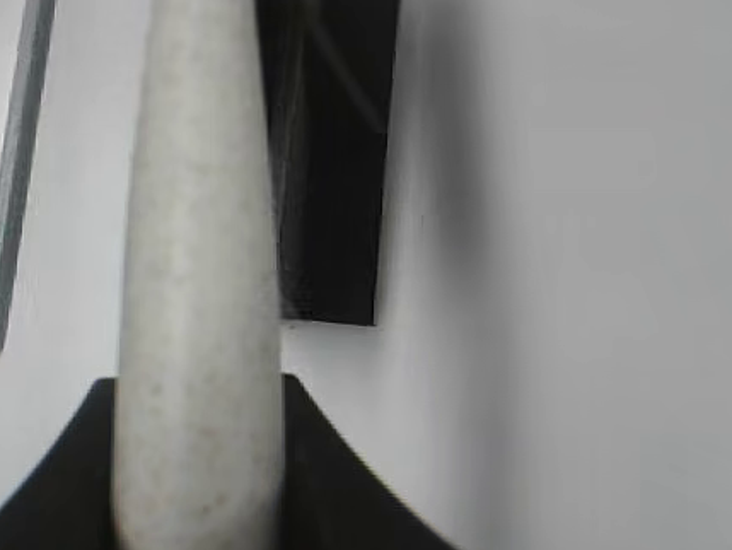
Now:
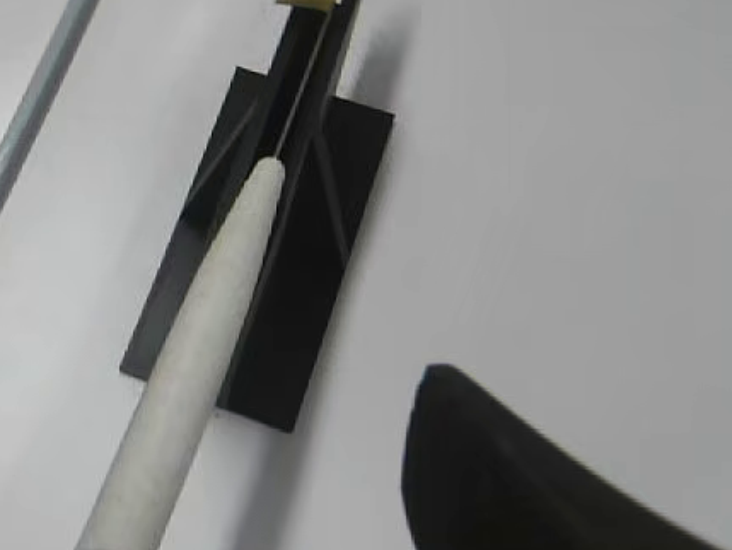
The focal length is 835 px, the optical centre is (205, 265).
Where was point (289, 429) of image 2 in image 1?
[371, 322]
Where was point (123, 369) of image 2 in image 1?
hidden
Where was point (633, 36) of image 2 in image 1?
out of view
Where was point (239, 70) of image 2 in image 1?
out of view
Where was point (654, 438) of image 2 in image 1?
out of view
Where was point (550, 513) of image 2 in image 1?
on the gripper
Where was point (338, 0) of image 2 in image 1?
out of view
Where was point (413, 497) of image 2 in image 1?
on the gripper
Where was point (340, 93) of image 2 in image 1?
out of view
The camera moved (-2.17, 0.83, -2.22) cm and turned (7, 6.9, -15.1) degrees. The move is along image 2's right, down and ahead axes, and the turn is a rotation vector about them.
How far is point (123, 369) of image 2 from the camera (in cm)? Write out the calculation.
In image 1: hidden, so can't triangulate
Estimated depth ~ 36.2 cm
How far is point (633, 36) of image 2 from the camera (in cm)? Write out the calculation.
In image 1: out of view, so can't triangulate
Estimated depth ~ 41.2 cm
